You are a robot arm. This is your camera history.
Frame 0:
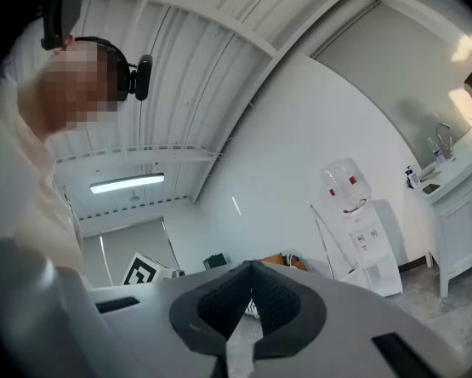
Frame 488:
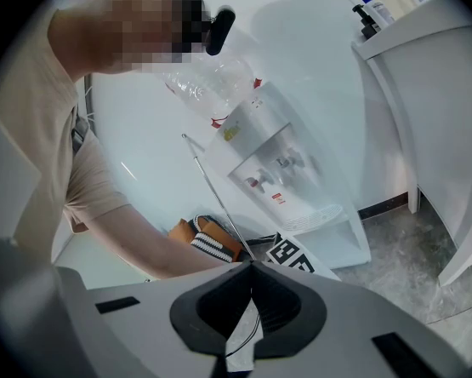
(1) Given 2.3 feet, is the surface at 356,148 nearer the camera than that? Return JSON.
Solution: {"value": true}
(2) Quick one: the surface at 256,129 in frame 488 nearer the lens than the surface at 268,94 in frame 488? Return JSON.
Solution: {"value": false}
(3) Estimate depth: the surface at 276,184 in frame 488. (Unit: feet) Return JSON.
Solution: {"value_ft": 1.3}
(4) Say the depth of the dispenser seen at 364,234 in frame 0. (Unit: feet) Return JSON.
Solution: {"value_ft": 2.2}
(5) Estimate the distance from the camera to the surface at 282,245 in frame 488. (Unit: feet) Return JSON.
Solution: {"value_ft": 0.8}
